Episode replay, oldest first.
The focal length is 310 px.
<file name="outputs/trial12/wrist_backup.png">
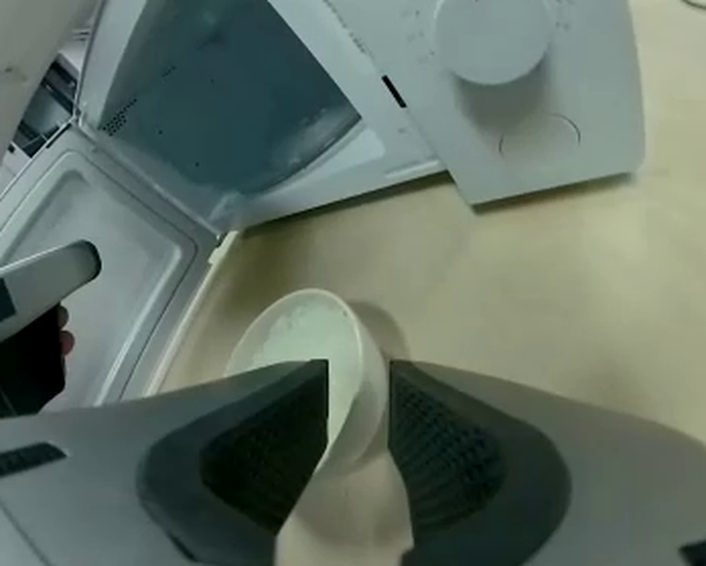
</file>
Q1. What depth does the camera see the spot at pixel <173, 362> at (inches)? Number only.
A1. 13.5

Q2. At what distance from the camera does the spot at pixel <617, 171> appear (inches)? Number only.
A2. 4.4

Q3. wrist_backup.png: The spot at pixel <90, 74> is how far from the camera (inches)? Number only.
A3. 7.0

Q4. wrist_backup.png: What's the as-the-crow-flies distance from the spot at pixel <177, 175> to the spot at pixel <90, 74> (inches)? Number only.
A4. 6.5

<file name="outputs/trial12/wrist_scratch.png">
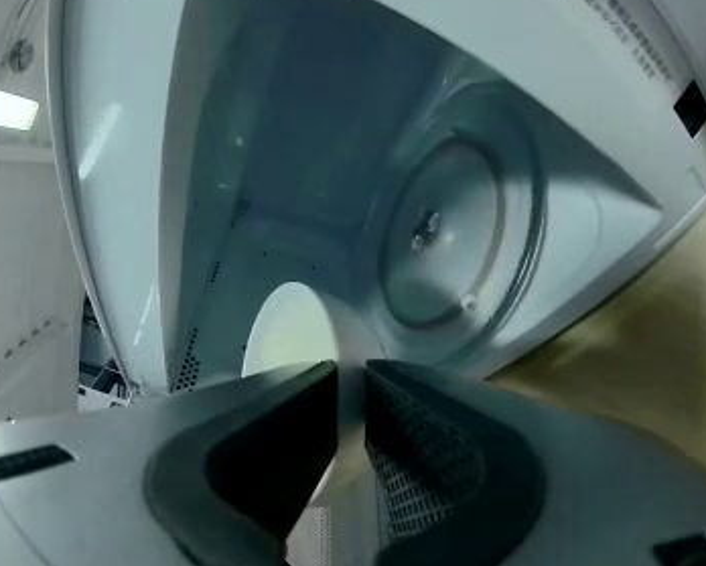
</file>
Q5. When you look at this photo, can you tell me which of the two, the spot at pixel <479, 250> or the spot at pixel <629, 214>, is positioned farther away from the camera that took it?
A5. spot at pixel <479, 250>

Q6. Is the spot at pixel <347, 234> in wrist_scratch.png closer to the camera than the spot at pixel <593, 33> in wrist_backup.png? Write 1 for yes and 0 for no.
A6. 0

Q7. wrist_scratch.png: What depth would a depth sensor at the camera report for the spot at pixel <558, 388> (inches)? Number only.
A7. 6.9

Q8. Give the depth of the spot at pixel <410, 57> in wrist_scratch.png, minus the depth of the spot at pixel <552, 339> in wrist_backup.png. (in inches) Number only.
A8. 5.1

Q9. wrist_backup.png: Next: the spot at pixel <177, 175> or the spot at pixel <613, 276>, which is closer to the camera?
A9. spot at pixel <613, 276>

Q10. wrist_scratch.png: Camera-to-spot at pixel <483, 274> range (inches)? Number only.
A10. 7.7

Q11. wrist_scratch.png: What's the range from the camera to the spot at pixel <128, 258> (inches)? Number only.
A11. 3.9

